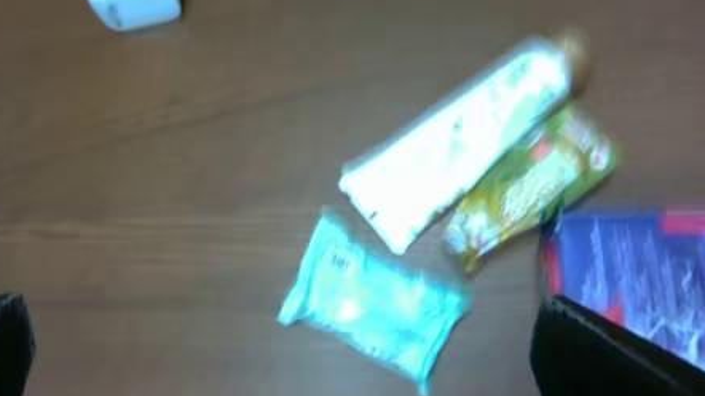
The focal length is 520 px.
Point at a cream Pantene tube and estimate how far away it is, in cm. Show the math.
Position in the image: (402, 182)
Edge pixels: (365, 217), (552, 41)
Size in the image = √((552 − 365)² + (217 − 41)²) = 257 px
Actual size ≈ 20.2 cm
Distance = focal length × actual size ÷ size in the image = 520 × 20.2 ÷ 257 = 40.9 cm
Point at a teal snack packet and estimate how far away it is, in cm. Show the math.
Position in the image: (391, 310)
Edge pixels: (301, 265), (446, 339)
Size in the image = √((446 − 301)² + (339 − 265)²) = 163 px
Actual size ≈ 12.0 cm
Distance = focal length × actual size ÷ size in the image = 520 × 12.0 ÷ 163 = 38.3 cm
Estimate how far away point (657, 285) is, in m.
0.319
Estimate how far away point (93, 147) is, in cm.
53.1
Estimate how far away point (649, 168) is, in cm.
39.2
